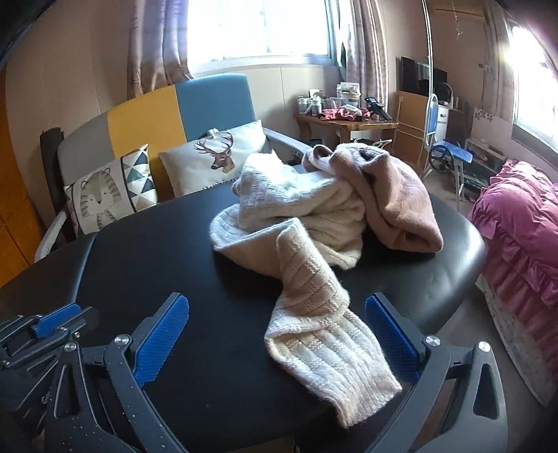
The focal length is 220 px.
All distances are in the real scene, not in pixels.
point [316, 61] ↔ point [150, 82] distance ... 118cm
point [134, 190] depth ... 77cm
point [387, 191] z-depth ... 27cm
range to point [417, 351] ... 6cm
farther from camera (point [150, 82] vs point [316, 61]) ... point [316, 61]
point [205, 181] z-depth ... 83cm
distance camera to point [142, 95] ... 73cm
